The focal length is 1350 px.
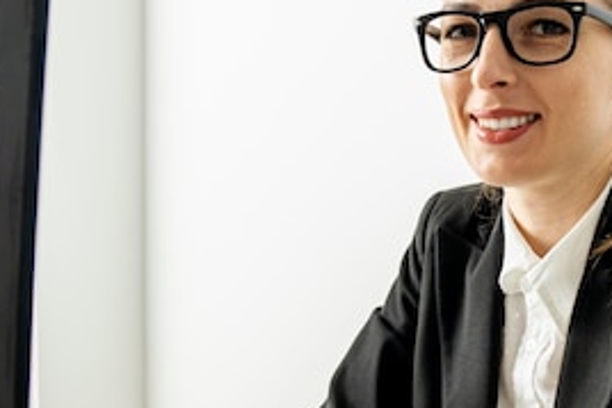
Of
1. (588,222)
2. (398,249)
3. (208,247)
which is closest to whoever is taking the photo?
(588,222)

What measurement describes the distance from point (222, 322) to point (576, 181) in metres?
1.26

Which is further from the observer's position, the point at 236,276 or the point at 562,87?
the point at 236,276

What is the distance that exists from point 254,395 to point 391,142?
597mm

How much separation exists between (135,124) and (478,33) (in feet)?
4.91

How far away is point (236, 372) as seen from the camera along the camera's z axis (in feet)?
8.53

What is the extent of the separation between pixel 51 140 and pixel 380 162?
30.4 inches

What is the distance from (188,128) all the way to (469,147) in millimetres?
1299

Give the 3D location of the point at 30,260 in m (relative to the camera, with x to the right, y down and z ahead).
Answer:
(-0.11, 0.02, 0.54)

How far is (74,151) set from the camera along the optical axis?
9.00 feet

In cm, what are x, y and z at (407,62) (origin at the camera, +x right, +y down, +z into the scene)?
(17, -23, 224)

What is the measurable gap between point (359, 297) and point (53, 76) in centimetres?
81

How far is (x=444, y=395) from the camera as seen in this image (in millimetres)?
1480

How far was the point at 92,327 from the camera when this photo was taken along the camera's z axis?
2780 mm

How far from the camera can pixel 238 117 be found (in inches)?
102

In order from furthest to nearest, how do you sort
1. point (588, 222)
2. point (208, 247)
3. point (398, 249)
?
point (208, 247), point (398, 249), point (588, 222)

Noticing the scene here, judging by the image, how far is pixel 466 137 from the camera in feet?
5.00

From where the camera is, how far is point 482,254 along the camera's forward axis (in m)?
1.53

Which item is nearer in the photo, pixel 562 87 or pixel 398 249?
pixel 562 87

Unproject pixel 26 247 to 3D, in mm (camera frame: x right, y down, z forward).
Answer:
(-112, 17, 540)

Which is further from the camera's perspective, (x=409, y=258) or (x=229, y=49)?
(x=229, y=49)

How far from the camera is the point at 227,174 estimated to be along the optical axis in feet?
8.64

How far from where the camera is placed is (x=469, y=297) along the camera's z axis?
151 cm
